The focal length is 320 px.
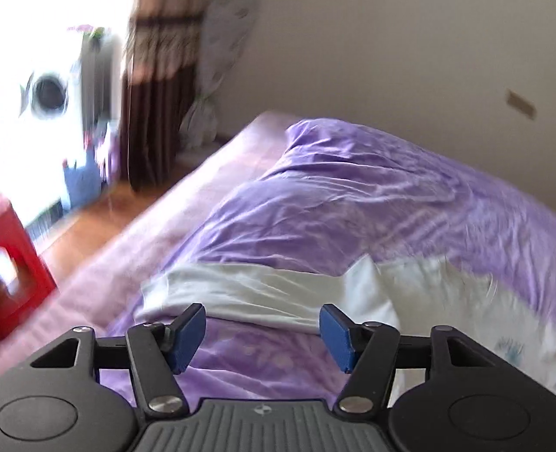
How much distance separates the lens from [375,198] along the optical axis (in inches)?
30.54

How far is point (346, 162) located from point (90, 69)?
156.1cm

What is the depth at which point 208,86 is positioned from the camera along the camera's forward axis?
1856 mm

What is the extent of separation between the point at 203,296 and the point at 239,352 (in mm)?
96

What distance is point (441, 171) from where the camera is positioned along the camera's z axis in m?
1.12

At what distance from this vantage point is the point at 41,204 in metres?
1.28

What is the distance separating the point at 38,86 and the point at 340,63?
1895 millimetres

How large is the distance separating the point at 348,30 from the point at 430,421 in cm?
203.4

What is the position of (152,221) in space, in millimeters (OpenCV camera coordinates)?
(-291, -13, 712)

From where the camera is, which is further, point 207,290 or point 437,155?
point 437,155

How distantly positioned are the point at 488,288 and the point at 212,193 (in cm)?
73.5

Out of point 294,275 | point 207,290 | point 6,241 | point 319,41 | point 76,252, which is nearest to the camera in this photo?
point 207,290

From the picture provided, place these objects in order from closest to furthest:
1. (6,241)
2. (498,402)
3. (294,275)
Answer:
(498,402) → (294,275) → (6,241)

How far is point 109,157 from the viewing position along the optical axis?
1.52 m

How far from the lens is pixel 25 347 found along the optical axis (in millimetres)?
383

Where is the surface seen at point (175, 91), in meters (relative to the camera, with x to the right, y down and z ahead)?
(-0.560, -0.749, 1.622)

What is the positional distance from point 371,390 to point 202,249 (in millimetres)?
492

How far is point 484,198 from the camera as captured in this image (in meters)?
1.05

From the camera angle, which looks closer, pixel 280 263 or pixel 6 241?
pixel 280 263

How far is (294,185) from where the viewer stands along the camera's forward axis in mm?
697

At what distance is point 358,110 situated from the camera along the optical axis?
1.90 meters

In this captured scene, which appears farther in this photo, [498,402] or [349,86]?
[349,86]

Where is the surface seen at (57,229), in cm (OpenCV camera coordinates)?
(-101.7, 1.0, 125.0)
